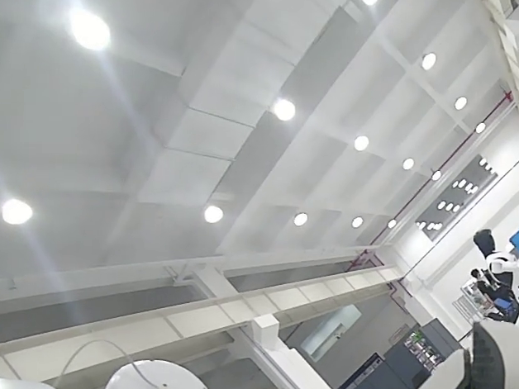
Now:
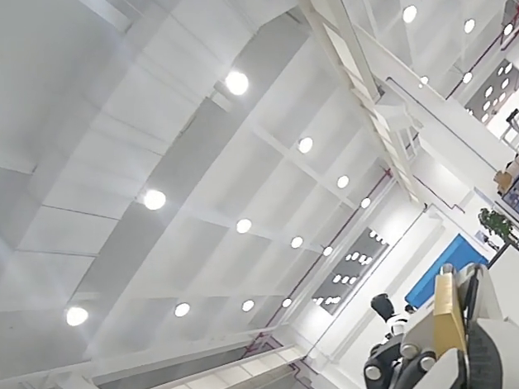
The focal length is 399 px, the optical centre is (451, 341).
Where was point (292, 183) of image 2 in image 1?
[411, 102]
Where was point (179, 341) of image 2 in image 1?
[296, 248]
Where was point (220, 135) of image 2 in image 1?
[348, 47]
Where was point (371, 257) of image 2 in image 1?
[478, 186]
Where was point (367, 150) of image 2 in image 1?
[490, 70]
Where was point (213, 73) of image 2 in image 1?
out of view
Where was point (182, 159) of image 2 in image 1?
[311, 71]
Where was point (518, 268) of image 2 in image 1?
out of view
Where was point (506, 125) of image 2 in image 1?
out of view
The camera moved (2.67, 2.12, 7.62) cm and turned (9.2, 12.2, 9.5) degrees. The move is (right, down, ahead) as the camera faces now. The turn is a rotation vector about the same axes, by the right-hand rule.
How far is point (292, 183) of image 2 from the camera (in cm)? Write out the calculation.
Match in image 1: (411, 102)
Lens distortion: small
With the camera's turn undone = (411, 102) rotated by (-9.2, -12.2, -9.5) degrees = (295, 188)
Shift in y = 188 - 183 = 5 px, too small to triangulate
Depth ≈ 500.8 cm
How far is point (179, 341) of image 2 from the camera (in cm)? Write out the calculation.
Match in image 1: (296, 248)
Lens distortion: too large to triangulate
Depth ≈ 506.4 cm
